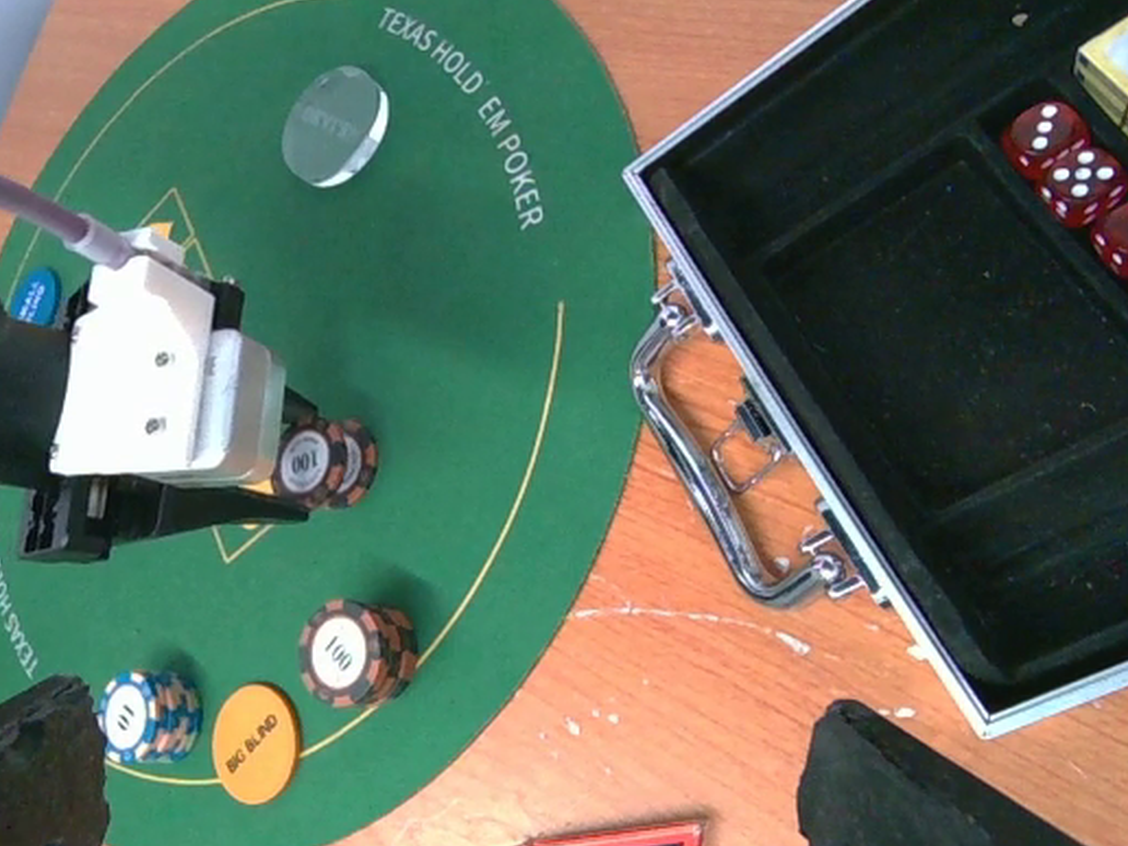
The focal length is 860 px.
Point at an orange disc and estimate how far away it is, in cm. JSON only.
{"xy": [256, 726], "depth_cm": 36.8}
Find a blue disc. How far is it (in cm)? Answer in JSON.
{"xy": [38, 296], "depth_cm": 53.8}
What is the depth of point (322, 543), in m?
0.376
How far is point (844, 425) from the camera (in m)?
0.251
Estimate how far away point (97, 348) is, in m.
0.264
